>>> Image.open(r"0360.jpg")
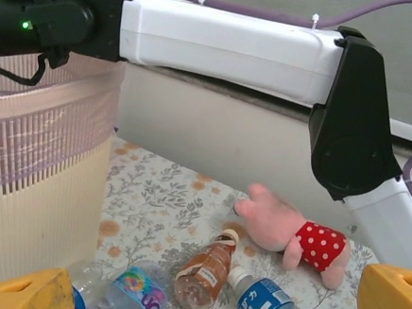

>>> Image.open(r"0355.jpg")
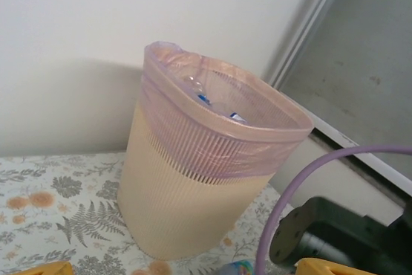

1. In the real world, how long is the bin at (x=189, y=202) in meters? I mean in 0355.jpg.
0.369 m.
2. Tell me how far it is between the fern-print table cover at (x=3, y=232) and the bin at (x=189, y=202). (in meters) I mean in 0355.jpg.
0.299 m.
